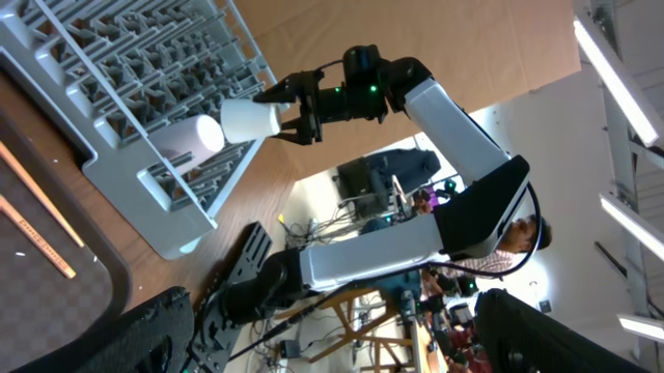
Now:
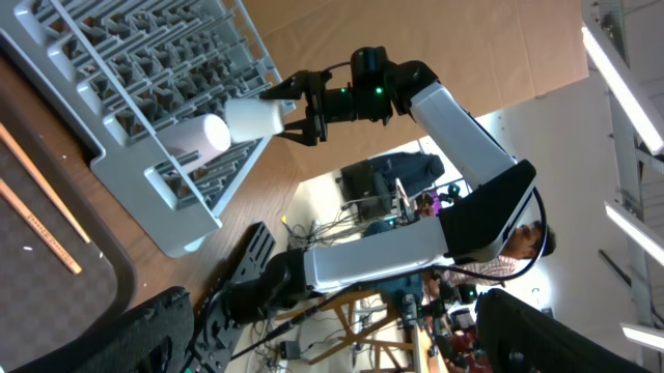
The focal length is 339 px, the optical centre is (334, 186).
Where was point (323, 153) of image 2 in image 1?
[318, 152]
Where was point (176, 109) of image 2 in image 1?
[168, 110]
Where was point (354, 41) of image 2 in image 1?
[346, 39]
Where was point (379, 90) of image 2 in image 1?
[373, 88]
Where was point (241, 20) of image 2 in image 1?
[232, 19]
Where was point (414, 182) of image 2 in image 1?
[411, 179]
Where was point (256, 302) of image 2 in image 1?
[253, 301]
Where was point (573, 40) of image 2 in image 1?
[565, 34]
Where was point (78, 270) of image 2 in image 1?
[72, 275]
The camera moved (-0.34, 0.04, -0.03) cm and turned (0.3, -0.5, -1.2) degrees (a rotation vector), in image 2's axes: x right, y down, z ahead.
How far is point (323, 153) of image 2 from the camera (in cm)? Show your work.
Match in image 1: (318, 152)
Lens distortion: small
With the camera's turn undone = (318, 152) rotated by (-0.3, 0.5, 1.2) degrees = (322, 154)
Shift in x = 322 - 323 = -1 px, too small to triangulate
Depth by eye ≈ 100.3 cm
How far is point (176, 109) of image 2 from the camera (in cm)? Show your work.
Match in image 1: (168, 110)
Lens distortion: small
With the camera's turn undone = (168, 110) rotated by (-0.3, 0.5, 1.2) degrees = (173, 109)
Shift in x = 173 - 176 = -3 px, too small to triangulate
Depth by eye ≈ 55.4 cm
